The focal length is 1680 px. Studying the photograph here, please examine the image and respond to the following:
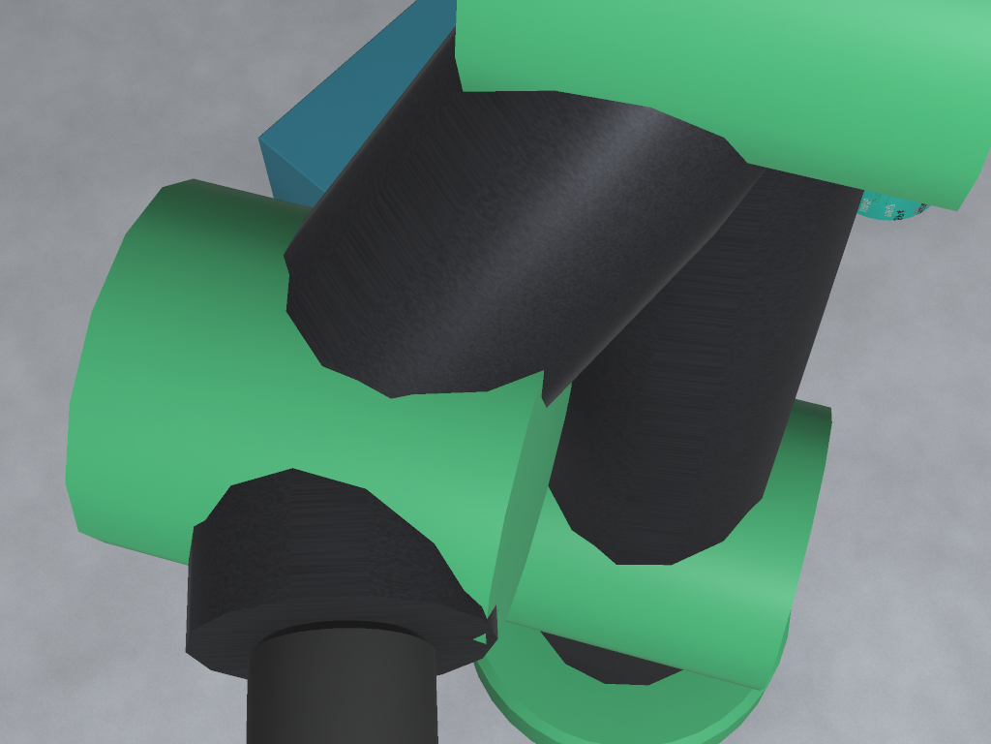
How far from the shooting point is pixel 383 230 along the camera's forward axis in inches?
16.43

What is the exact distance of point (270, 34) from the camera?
0.905m

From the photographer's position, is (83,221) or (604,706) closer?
(604,706)

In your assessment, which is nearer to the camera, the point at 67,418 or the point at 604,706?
the point at 604,706

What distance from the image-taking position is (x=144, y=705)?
0.752m

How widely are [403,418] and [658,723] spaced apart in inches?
12.84

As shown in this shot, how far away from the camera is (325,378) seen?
0.432 meters

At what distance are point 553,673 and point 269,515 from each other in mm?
314

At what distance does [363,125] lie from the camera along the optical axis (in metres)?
0.811

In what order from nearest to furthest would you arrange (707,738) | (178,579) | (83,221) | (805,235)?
(805,235) < (707,738) < (178,579) < (83,221)

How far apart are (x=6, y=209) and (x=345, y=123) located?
18.9cm

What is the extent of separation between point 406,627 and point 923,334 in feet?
1.491

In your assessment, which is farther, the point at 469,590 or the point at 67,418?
the point at 67,418

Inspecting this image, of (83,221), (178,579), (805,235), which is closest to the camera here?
(805,235)

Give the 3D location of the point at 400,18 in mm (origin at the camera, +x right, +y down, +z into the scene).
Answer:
(-47, -176, 837)

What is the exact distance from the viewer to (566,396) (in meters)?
0.518

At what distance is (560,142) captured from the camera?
0.388 metres

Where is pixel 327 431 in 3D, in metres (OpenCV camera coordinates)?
(-0.043, 0.015, 0.432)

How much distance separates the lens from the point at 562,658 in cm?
71.9

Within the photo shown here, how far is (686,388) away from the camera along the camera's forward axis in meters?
0.490

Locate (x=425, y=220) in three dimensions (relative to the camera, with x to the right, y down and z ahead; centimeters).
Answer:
(-1.7, -3.7, 40.9)

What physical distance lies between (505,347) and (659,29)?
9.7 centimetres

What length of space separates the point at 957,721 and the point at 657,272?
0.408 meters
